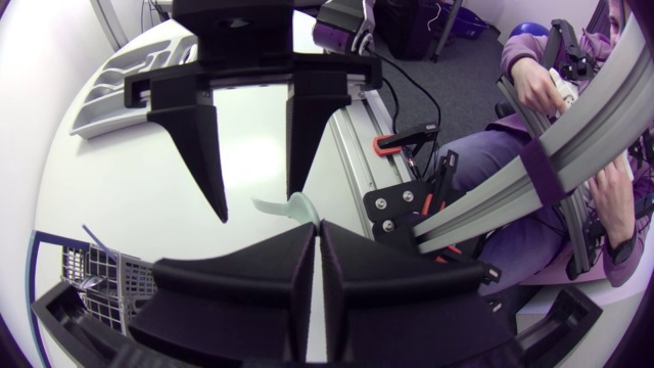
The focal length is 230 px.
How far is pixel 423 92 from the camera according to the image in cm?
141.8

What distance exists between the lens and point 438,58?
163.3 cm

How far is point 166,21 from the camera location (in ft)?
1.997

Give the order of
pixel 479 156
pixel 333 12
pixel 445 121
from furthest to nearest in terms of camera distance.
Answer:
pixel 445 121 → pixel 479 156 → pixel 333 12

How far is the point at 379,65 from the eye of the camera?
0.130 m

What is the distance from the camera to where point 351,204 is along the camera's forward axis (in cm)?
32.6

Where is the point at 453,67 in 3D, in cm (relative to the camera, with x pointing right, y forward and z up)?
(115.4, 159.4, 83.8)

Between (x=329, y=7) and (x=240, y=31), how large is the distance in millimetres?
243

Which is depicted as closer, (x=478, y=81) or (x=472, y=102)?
(x=472, y=102)

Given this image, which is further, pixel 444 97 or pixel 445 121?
pixel 444 97

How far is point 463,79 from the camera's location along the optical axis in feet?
5.047

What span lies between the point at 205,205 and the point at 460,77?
199.1 centimetres

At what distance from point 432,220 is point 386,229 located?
0.305 ft

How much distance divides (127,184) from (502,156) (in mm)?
885

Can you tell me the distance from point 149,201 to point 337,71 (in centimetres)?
36.6

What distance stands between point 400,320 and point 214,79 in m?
0.130

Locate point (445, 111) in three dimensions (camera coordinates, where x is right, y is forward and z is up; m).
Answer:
(0.855, 1.354, 0.367)

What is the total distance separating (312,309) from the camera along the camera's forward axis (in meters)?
0.259

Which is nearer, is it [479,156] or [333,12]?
[333,12]

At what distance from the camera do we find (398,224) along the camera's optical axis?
0.262 meters

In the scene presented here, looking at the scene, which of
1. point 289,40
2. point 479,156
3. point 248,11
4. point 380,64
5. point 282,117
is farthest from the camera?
point 479,156

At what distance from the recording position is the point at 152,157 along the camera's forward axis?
1.146 feet

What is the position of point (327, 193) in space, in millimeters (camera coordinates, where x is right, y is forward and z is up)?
(15, 333, -39)
